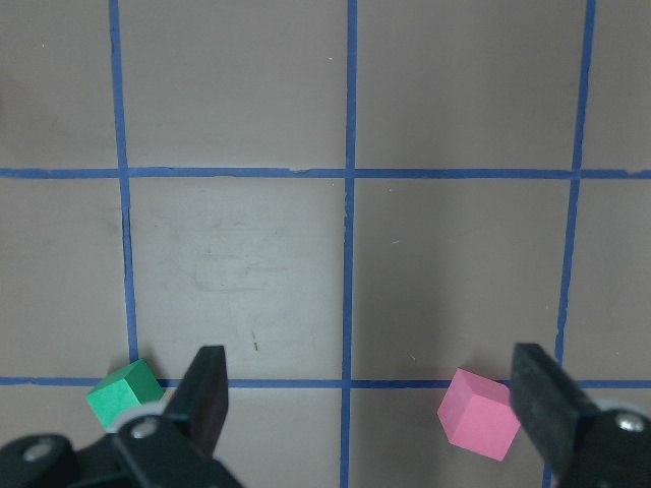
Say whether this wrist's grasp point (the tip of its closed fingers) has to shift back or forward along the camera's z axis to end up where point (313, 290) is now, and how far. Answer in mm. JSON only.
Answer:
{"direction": "forward", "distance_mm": 360}

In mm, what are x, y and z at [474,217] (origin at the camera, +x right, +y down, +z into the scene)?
(150, -27, 507)

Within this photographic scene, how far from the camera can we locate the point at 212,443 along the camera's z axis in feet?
0.414

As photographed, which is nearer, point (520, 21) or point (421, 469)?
point (520, 21)

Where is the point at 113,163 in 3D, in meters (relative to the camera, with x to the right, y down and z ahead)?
(-0.230, -0.083, 0.496)

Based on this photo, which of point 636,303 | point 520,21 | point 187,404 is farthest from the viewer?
point 636,303

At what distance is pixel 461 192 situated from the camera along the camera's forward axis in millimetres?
503

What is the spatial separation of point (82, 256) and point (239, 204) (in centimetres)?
17.9

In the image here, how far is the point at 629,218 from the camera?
509 millimetres

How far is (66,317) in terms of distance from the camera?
52.3 cm

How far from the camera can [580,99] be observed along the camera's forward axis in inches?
19.23

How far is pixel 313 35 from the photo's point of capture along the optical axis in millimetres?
477

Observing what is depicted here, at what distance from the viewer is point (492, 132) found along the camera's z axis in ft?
1.619

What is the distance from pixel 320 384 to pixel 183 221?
0.236 metres

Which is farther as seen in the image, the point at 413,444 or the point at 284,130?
the point at 413,444

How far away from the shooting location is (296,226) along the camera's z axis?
0.508 meters

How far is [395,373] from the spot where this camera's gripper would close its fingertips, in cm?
39.6

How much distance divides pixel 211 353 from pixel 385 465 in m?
0.484

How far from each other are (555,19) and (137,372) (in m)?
0.567

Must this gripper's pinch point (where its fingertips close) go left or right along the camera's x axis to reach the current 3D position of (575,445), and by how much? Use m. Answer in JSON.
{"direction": "right", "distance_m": 0.043}

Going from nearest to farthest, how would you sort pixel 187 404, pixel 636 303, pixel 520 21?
pixel 187 404
pixel 520 21
pixel 636 303

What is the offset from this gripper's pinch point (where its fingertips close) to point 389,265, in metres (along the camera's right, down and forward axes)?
(0.048, -0.013, 0.356)

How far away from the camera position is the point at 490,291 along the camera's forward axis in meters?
0.521

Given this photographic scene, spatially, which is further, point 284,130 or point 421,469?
point 421,469

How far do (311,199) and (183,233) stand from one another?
142 mm

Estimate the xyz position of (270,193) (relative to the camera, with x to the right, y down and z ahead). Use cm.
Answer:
(-6.7, -5.1, 50.2)

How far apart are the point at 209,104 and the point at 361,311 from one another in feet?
0.891
